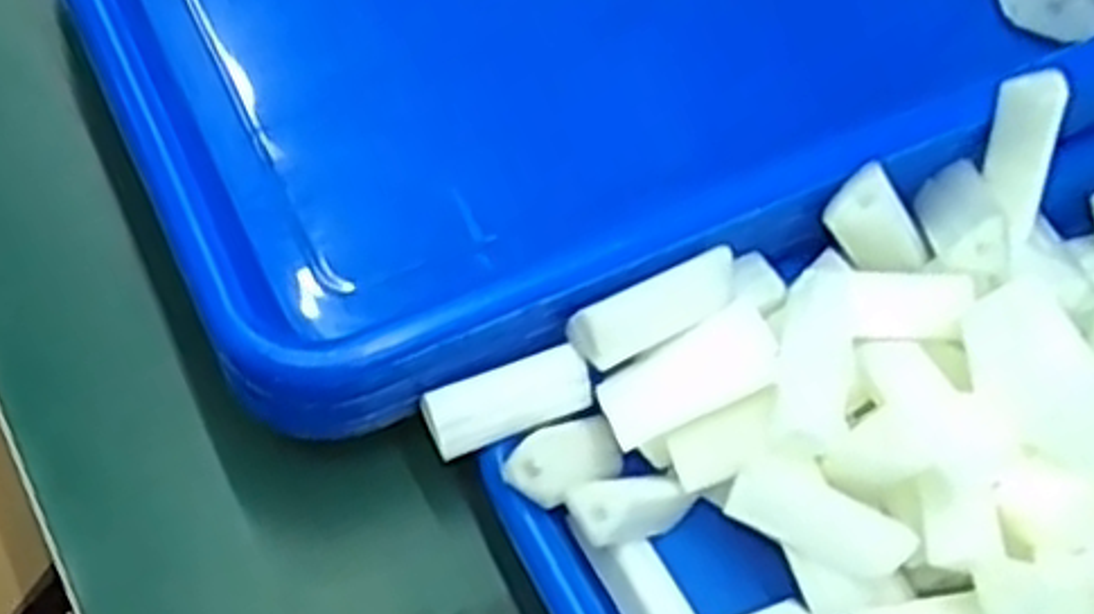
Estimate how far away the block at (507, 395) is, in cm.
34.9
